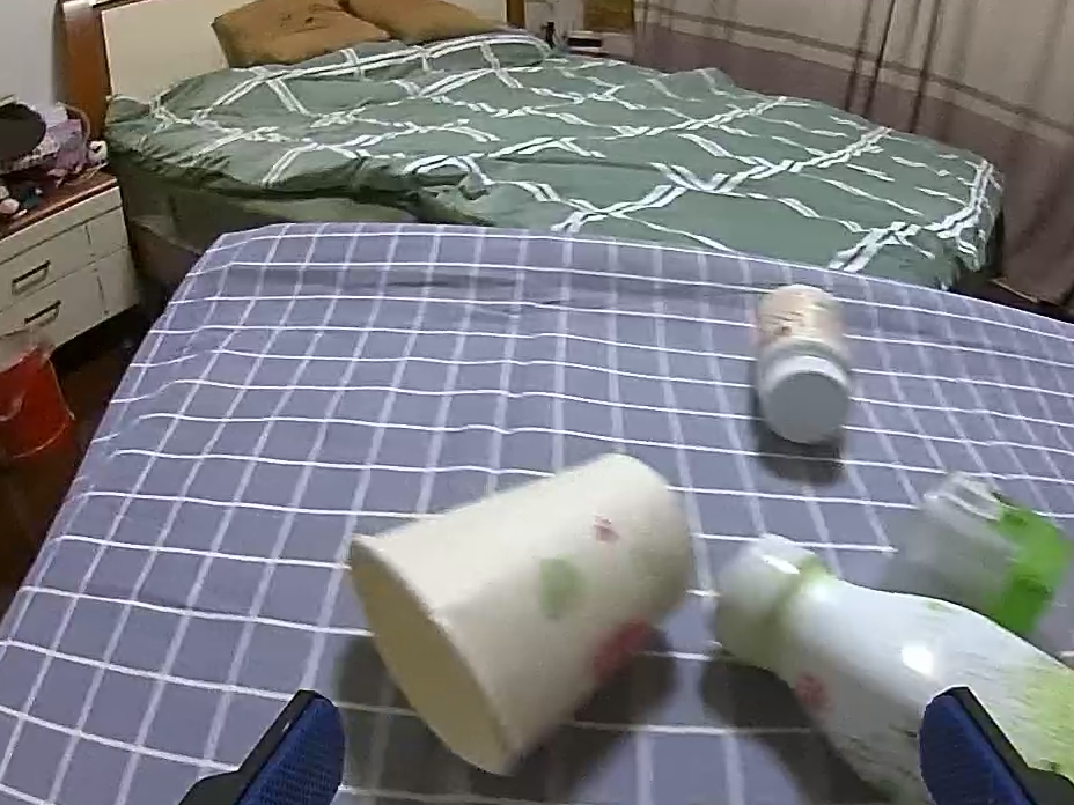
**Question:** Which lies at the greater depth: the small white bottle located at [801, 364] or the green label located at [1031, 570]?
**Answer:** small white bottle

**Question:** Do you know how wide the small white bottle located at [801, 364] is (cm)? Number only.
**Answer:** 4.5

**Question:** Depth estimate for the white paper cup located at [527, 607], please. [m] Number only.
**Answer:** 0.170

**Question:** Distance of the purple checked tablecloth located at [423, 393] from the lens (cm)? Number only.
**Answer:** 31.8

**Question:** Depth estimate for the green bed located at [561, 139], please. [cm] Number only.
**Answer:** 127.4

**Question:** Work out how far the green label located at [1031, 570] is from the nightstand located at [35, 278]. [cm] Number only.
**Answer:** 194.2

